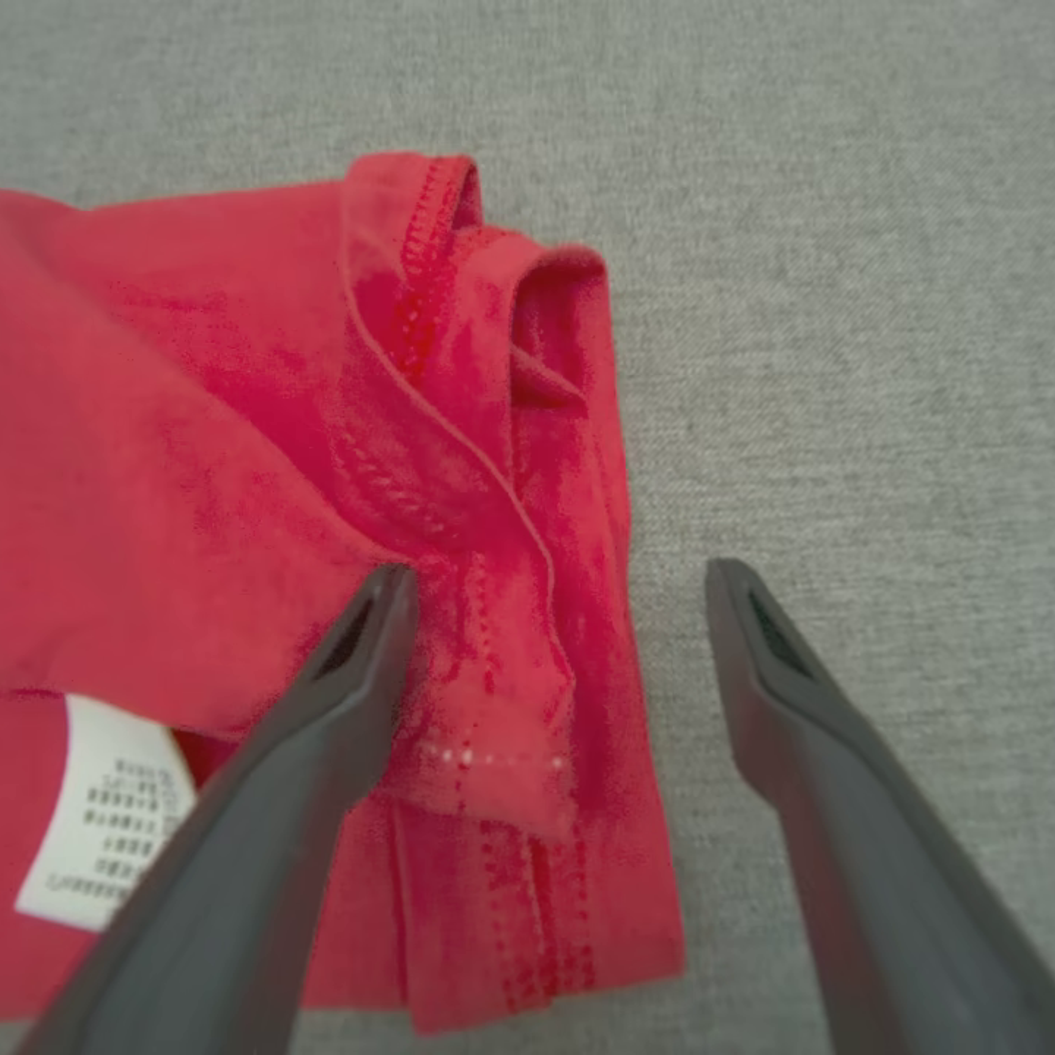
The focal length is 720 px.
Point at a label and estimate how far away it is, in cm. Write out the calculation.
Location: (101, 834)
Opposite edges: (86, 929), (138, 717)
Size in the image = √((138 - 86)² + (929 - 717)²) = 218 px
Real size ≈ 2.9 cm
Distance = focal length · real size / size in the image = 720 · 2.9 / 218 = 9.6 cm
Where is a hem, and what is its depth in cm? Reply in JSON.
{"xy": [503, 438], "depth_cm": 10.4}
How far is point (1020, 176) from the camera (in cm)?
13.6
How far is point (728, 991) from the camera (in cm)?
9.3
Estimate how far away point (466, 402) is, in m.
0.104
